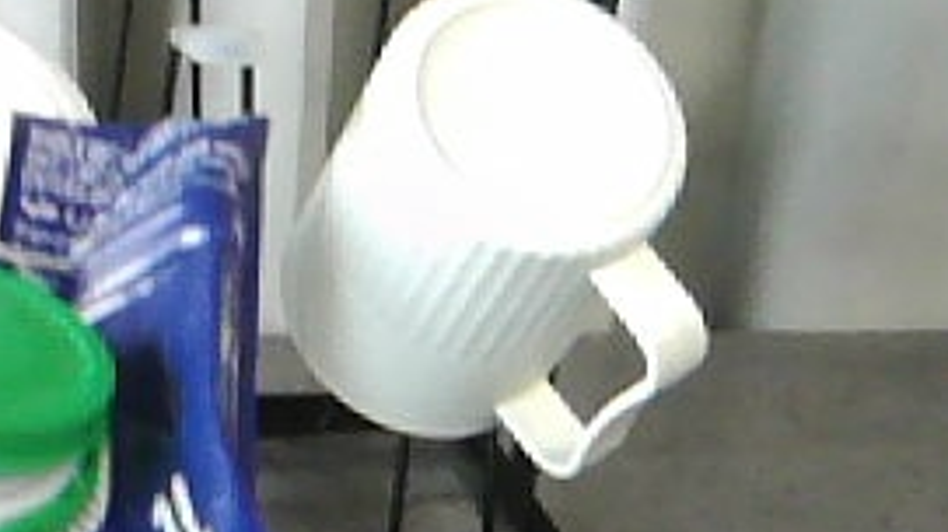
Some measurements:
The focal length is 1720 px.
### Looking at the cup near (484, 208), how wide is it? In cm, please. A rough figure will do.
That'd be about 9 centimeters.

